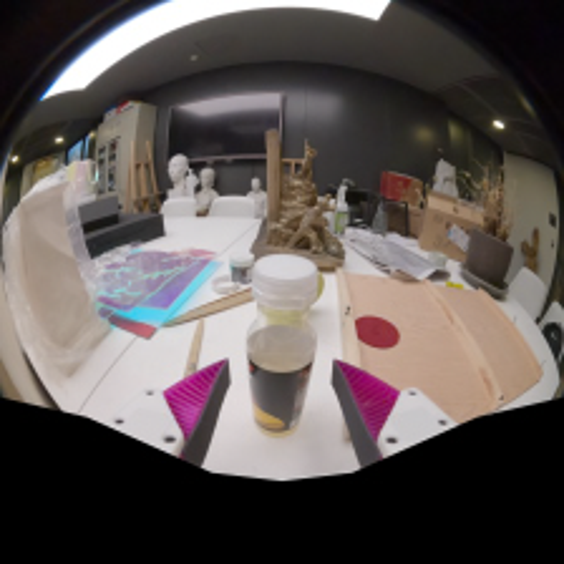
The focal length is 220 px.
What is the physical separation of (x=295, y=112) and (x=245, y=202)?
1.512 m

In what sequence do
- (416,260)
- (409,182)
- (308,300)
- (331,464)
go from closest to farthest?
(308,300), (331,464), (416,260), (409,182)

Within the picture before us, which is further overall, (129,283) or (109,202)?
(109,202)

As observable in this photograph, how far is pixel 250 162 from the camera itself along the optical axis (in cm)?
229.4

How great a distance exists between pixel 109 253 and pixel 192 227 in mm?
488

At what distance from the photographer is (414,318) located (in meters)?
0.403

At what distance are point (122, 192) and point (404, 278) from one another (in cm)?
307.9

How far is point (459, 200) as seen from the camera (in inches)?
30.11

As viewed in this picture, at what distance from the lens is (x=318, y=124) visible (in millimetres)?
2037

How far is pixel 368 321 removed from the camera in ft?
1.283

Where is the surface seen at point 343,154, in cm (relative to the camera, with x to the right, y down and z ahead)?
(69.5, -145.2, 216.9)

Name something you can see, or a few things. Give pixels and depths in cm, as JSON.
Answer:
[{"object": "wooden model structure", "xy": [298, 215], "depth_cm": 65.1}, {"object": "colourful patterned sheet", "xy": [152, 278], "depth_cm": 42.9}, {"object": "small red disc", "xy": [376, 331], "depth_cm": 36.3}, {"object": "white table", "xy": [152, 378], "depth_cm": 24.0}]

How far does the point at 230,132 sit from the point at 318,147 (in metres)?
1.039

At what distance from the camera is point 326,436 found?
195mm

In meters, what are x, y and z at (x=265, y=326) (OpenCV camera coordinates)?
(-0.011, 0.029, 0.139)

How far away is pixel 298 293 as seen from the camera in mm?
121

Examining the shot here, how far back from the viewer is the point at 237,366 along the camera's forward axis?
288 millimetres

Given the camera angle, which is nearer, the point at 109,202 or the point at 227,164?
the point at 109,202
